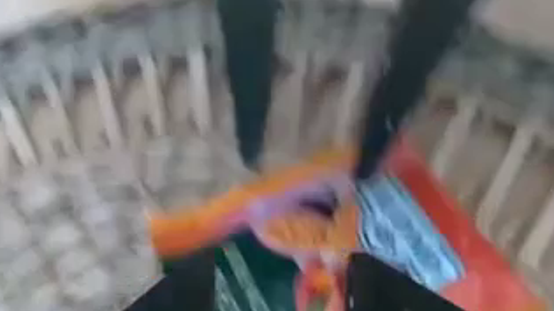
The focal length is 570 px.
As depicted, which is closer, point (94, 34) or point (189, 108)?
point (189, 108)

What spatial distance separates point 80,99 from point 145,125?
0.028 meters

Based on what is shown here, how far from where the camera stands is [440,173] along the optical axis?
15.8cm

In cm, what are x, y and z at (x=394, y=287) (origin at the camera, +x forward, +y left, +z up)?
(9.1, -1.9, -2.1)

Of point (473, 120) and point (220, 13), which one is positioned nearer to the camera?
point (220, 13)

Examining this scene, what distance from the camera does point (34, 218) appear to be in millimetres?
160

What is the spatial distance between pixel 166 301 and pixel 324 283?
0.063 m

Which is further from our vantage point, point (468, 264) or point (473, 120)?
point (473, 120)

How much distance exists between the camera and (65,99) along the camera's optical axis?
187mm

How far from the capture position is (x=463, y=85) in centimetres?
17.7

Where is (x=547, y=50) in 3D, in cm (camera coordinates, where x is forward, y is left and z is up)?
(18.3, -8.2, 3.2)

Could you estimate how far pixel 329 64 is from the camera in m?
0.184

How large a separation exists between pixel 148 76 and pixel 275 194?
66 millimetres

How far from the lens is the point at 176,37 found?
0.198 meters

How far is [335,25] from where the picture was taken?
194mm

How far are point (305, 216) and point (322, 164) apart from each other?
0.018 meters

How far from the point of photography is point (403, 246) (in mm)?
141

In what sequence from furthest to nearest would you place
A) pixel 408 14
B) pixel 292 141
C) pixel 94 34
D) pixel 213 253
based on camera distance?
pixel 94 34 → pixel 292 141 → pixel 213 253 → pixel 408 14

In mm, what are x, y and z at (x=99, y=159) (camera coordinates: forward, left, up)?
(171, 55, -1)

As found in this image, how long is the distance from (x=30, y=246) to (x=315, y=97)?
3.73 inches

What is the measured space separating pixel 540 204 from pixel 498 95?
0.037 meters

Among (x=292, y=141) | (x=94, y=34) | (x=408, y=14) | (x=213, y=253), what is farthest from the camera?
(x=94, y=34)

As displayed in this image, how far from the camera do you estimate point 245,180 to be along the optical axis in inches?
6.30
